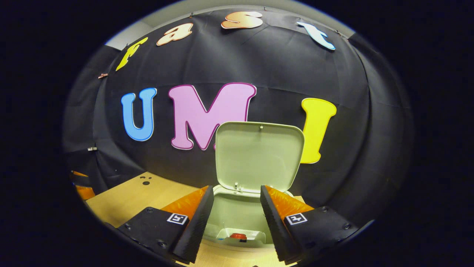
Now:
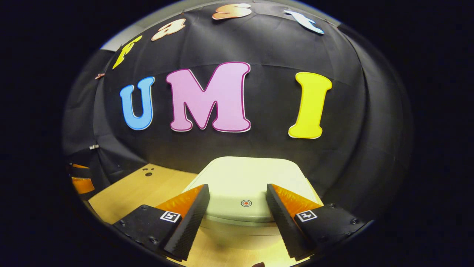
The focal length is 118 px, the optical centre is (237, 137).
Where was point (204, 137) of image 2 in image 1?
[205, 157]
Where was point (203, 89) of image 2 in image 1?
[206, 110]
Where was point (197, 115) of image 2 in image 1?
[199, 135]
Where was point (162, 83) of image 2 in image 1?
[164, 97]
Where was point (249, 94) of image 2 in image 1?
[252, 118]
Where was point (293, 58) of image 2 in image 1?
[302, 80]
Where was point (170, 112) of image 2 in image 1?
[171, 129]
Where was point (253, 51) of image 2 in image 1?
[260, 71]
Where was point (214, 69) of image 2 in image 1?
[219, 89]
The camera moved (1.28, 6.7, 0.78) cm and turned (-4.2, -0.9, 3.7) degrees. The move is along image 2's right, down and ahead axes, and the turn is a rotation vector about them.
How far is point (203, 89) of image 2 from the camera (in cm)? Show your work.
Same point in image 1: (206, 110)
Lens distortion: too large to triangulate
Depth by eye ~ 40.4 cm
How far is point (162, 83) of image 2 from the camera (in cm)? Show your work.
Same point in image 1: (164, 97)
Lens distortion: too large to triangulate
Depth by eye ~ 39.9 cm
